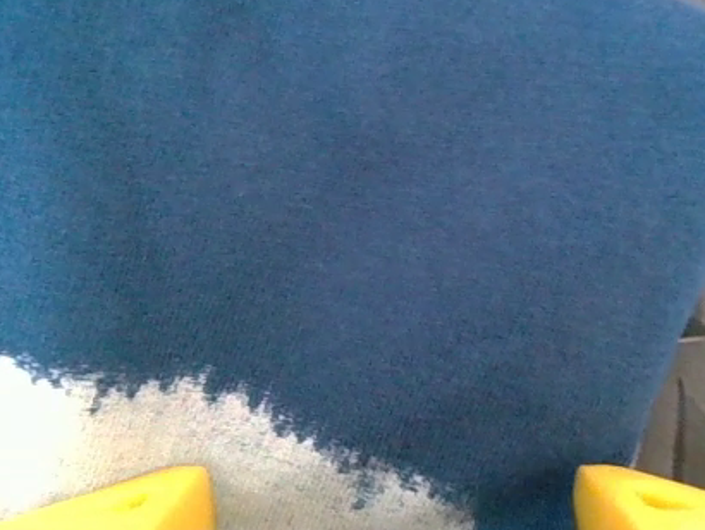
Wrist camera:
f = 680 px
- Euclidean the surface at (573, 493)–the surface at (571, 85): 0.055 m
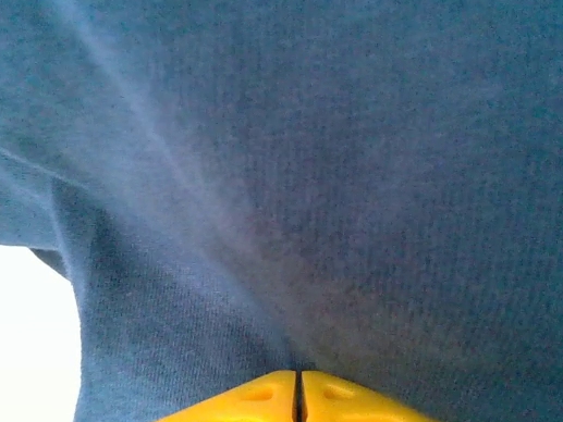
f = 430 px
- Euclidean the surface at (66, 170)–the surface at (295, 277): 0.053 m
